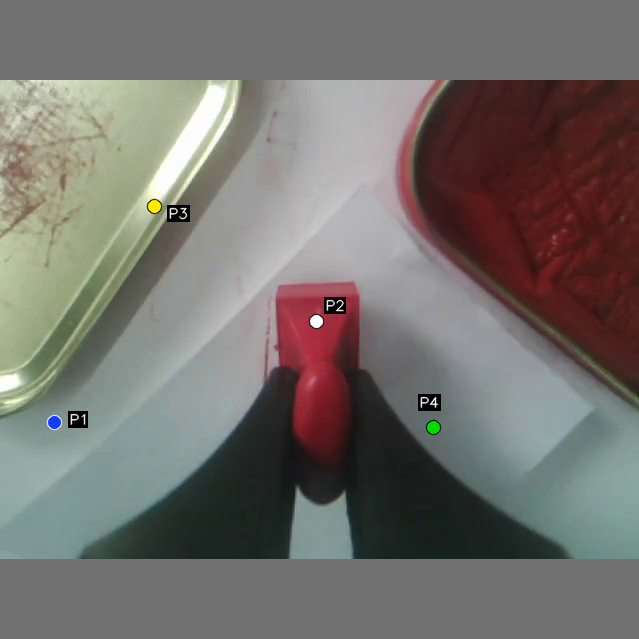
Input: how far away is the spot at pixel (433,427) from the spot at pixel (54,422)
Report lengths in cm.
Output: around 11.6 cm
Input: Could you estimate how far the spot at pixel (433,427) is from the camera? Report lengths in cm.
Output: around 15.7 cm
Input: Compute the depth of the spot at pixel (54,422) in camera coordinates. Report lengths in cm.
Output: around 15.0 cm
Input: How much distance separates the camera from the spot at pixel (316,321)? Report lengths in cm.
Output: around 11.2 cm
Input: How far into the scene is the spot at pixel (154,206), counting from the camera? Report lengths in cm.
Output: around 13.9 cm
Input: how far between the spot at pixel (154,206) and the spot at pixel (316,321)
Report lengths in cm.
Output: around 6.2 cm
